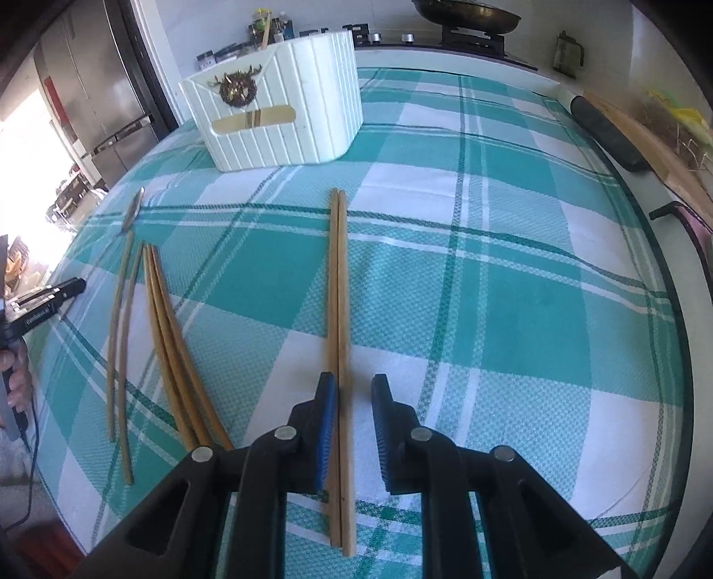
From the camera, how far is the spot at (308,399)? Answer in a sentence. Measured from the camera, the spot at (308,399) is 13.2 centimetres away.
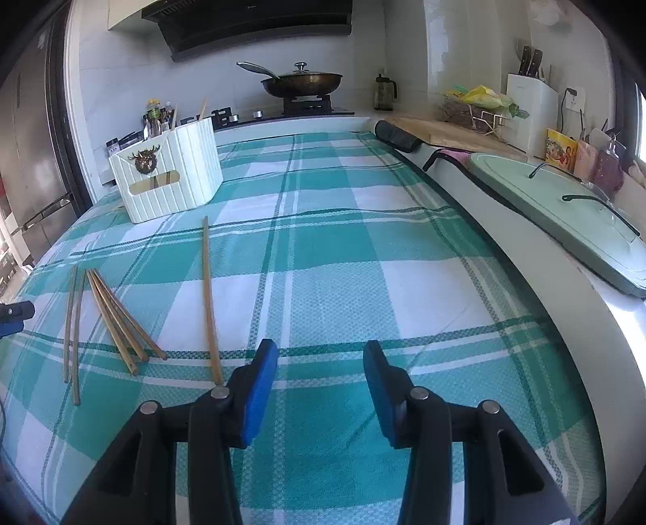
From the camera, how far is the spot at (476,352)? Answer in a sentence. Measured from the camera, the spot at (476,352) is 13.6 centimetres away.
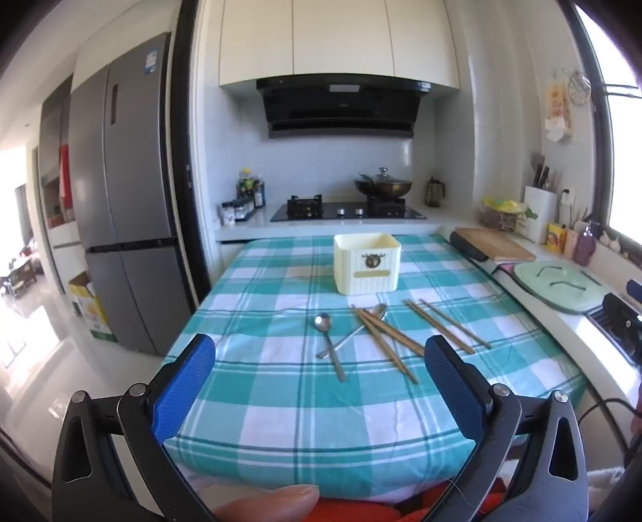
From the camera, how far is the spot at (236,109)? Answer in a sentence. Measured from the camera, the spot at (236,109) is 123.6 centimetres away.
